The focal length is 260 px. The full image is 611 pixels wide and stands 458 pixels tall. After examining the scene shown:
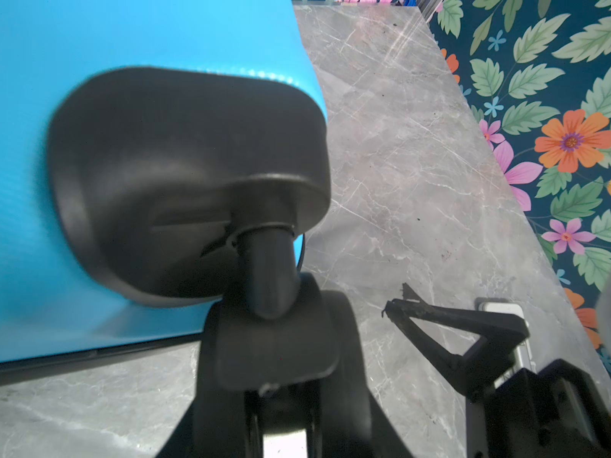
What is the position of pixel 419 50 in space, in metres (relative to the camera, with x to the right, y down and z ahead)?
(0.221, -0.325, 0.513)

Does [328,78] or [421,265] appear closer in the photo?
[421,265]

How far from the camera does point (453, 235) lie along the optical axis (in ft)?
1.301

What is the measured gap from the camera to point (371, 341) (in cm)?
30.9

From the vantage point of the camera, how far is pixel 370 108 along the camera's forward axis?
1.385 ft

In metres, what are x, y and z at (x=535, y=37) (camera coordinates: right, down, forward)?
(0.352, -0.276, 0.416)

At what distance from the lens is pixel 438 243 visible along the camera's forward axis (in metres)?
0.383

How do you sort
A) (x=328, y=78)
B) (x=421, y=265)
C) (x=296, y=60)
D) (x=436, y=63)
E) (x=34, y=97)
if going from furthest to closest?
(x=436, y=63), (x=328, y=78), (x=421, y=265), (x=296, y=60), (x=34, y=97)

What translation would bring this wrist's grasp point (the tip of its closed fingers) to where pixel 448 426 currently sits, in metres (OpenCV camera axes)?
(0.174, 0.166, 0.215)

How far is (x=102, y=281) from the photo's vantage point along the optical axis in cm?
5.9

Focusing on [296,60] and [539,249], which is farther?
[539,249]

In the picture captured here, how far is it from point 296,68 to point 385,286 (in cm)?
30.7

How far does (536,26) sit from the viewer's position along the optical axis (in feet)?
1.353

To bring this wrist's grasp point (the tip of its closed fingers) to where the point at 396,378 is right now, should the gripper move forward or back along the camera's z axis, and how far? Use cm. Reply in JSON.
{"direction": "forward", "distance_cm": 21.2}

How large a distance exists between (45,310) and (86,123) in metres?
0.049

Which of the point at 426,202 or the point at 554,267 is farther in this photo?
the point at 554,267

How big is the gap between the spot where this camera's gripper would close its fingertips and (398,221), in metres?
0.315

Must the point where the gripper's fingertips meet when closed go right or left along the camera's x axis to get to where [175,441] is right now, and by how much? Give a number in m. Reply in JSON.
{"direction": "left", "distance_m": 0.022}

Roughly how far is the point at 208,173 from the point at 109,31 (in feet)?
0.119

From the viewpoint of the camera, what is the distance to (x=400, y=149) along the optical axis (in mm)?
416

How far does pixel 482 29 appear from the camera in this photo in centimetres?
46.9

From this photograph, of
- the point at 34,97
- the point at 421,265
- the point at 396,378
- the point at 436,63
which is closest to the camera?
the point at 34,97

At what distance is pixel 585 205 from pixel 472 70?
279 mm

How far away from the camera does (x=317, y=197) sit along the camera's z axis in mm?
64

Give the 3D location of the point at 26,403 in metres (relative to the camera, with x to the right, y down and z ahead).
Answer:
(-0.236, 0.139, 0.200)

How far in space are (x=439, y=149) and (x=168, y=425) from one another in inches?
20.01
